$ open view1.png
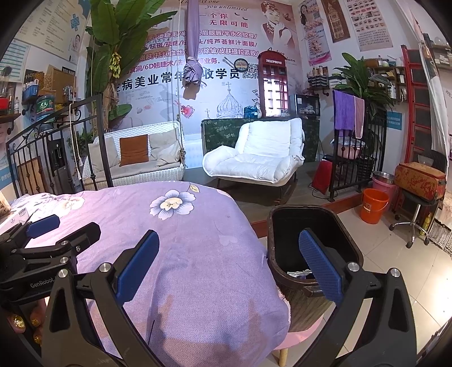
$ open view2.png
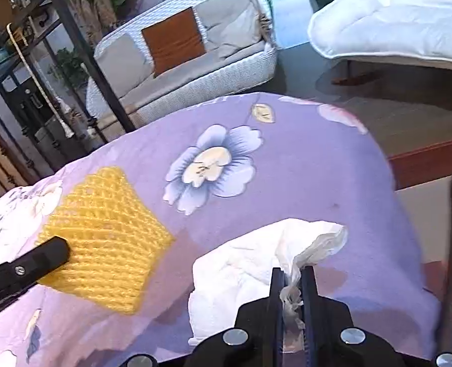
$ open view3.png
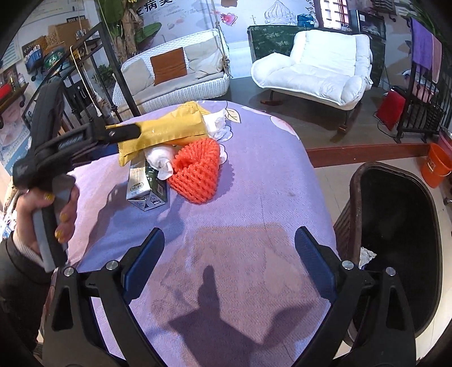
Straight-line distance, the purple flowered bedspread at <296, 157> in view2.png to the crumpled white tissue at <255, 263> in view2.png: 190 mm.
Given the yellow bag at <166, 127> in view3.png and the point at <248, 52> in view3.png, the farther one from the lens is the point at <248, 52> in view3.png.
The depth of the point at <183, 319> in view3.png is 117 mm.
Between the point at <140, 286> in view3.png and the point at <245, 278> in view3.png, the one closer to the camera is the point at <140, 286> in view3.png.
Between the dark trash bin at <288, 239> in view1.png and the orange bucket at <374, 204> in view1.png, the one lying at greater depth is the orange bucket.
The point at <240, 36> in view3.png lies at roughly 1673 mm from the camera.
